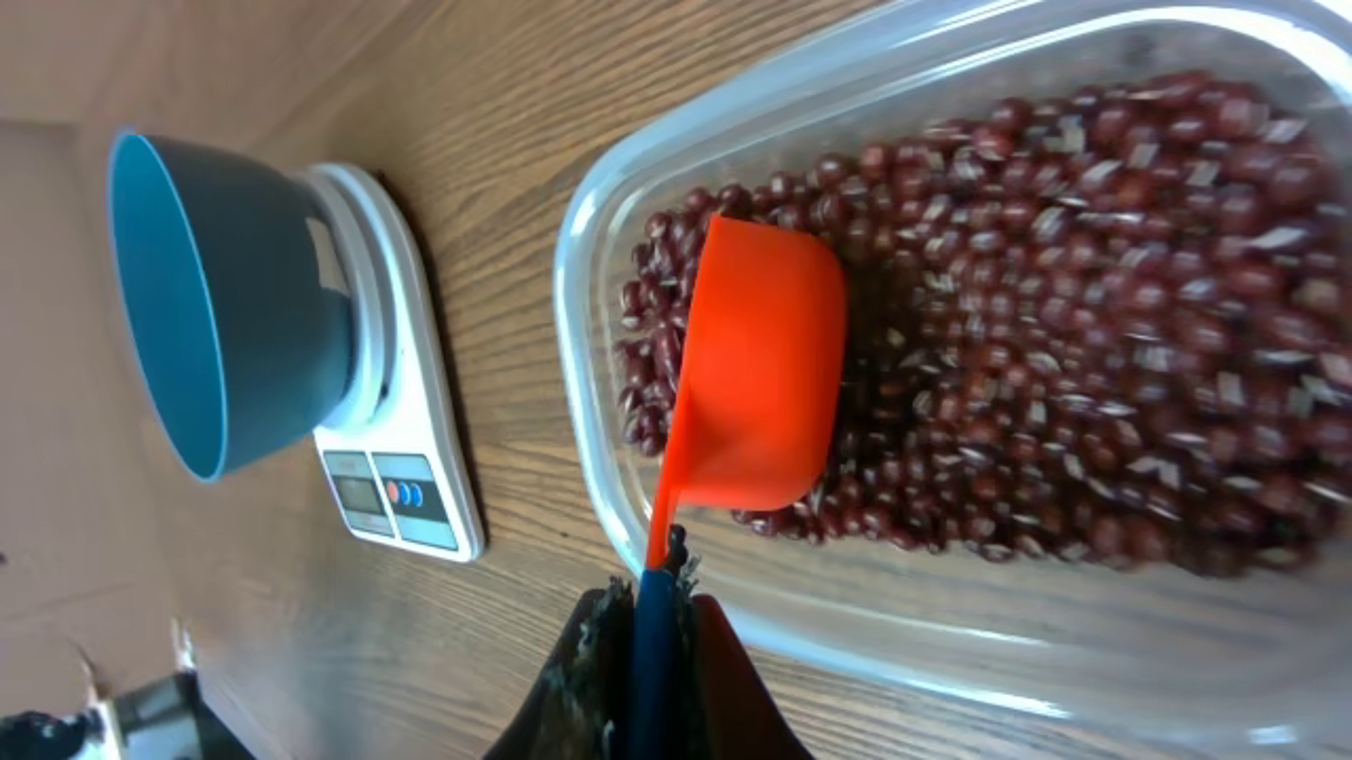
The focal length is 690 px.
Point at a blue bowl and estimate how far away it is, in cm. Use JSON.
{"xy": [237, 315], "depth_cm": 27.6}
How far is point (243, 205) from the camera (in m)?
0.29
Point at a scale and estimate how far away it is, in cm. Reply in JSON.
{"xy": [387, 444], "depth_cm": 37.3}
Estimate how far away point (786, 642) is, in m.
0.24
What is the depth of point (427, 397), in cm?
34.0
